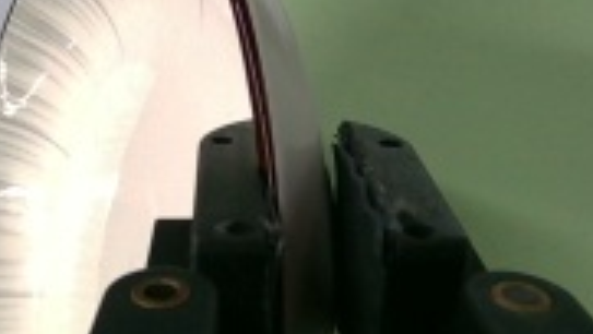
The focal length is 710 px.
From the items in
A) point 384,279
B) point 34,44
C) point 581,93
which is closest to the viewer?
point 384,279

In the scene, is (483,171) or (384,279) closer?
(384,279)

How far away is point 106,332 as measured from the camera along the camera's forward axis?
6.2 cm

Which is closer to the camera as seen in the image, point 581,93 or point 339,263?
point 339,263

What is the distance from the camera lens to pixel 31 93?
20.5cm

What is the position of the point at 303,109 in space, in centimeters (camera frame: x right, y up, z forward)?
(0.1, 0.8, 9.4)

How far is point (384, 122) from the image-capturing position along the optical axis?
0.214m

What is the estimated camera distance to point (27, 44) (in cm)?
20.1

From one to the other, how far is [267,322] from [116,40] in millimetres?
133

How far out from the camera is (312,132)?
95 mm

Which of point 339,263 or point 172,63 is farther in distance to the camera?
point 172,63

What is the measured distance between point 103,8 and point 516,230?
0.120 meters

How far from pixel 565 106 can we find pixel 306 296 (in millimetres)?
115

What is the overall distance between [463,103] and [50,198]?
0.122 meters

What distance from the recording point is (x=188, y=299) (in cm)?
6.7

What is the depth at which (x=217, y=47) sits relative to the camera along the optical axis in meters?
0.163

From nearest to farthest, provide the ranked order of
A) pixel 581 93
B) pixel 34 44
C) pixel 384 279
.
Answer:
pixel 384 279, pixel 581 93, pixel 34 44

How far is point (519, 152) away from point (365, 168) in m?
0.103

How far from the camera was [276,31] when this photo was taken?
96mm

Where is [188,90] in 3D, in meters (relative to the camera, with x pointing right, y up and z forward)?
(-0.027, 0.019, 0.173)

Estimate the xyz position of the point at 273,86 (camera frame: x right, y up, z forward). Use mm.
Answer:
(-3, 10, 90)

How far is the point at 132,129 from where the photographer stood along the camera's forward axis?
7.54 inches

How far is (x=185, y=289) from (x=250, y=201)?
0.054ft
